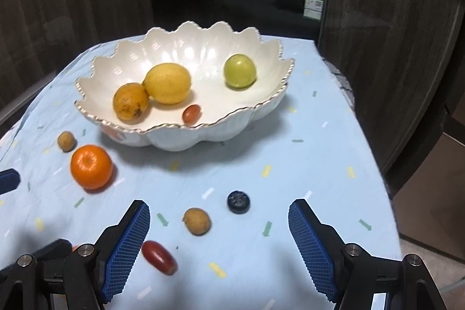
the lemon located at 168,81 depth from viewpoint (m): 0.274
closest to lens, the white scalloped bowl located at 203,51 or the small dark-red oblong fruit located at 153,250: small dark-red oblong fruit
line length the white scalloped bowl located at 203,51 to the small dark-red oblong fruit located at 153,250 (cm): 32.3
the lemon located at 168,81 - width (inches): 2.3
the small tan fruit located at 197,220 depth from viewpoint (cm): 18.2
